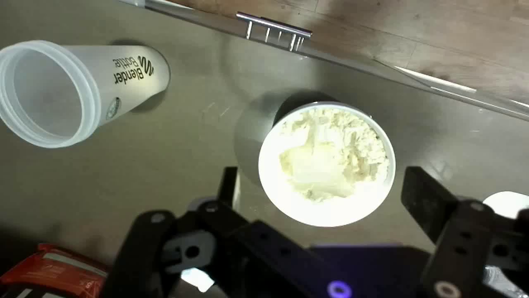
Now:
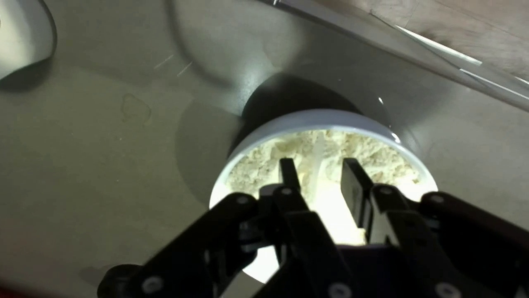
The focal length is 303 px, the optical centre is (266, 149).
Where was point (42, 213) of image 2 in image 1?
[144, 196]
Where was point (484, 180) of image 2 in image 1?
[435, 146]
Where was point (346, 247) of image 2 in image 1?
on the gripper
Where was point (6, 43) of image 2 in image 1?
[154, 79]
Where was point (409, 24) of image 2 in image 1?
[409, 65]
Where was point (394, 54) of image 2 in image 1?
[360, 70]
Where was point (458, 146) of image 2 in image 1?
[411, 123]
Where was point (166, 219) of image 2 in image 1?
hidden
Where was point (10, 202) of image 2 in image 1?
[125, 189]
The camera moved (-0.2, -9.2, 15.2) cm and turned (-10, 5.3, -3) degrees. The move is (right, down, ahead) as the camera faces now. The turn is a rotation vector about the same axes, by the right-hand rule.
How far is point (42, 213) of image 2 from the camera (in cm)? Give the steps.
Match in image 1: (144, 196)
Lens distortion: small
Without the rotation = (144, 196) rotated by (10, -5.3, 3) degrees = (110, 136)
Disparity in y = 136 − 213 = -77 px
Pixels from centre = 136 − 149 = -13 px
Depth = (focal length × move down − pixels from centre × move ahead) ÷ disparity = (303 × (-9.2) − (-13) × 15.2) ÷ (-77) = (-2787.6 − (-197.6)) ÷ (-77) = -2590 ÷ (-77) = 33.6 cm
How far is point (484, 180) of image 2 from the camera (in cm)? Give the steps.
Match in image 1: (435, 146)
Lens distortion: small
Without the rotation = (435, 146) rotated by (10, -5.3, 3) degrees = (403, 102)
Disparity in x = 403 − 484 = -81 px
Pixels from centre = 403 − 266 = 137 px
Depth = (focal length × move right − pixels from centre × move ahead) ÷ disparity = (303 × (-0.2) − 137 × 15.2) ÷ (-81) = (-60.6 − 2082.4) ÷ (-81) = -2143 ÷ (-81) = 26.5 cm
